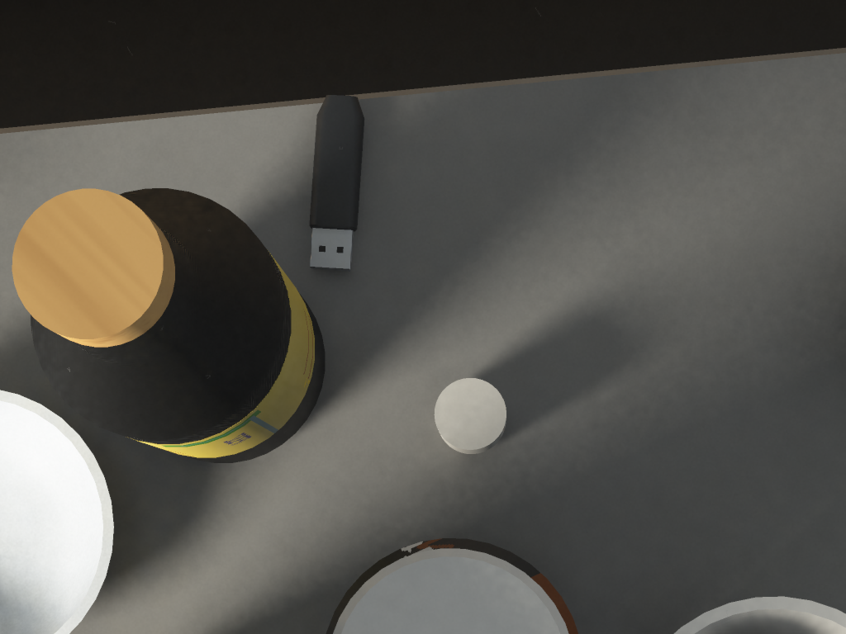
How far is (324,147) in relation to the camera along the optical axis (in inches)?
26.98

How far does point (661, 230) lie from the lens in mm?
688

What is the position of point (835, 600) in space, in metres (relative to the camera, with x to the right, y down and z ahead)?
(0.120, 0.082, 0.675)

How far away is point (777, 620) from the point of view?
593 millimetres

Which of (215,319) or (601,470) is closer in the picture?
(215,319)

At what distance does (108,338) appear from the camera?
460mm

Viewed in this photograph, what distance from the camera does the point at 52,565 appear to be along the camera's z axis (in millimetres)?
679

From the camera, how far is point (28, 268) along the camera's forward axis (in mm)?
458

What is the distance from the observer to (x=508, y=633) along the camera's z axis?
21.96 inches

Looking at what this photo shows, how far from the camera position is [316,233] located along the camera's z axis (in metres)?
0.685

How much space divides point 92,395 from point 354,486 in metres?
0.163

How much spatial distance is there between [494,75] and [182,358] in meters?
0.879

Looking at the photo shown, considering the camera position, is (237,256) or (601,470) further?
(601,470)

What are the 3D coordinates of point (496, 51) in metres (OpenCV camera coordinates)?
(0.044, -0.157, 1.377)

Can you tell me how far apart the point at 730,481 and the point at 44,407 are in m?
0.200

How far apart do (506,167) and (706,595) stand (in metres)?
0.139

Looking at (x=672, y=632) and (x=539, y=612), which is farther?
(x=672, y=632)
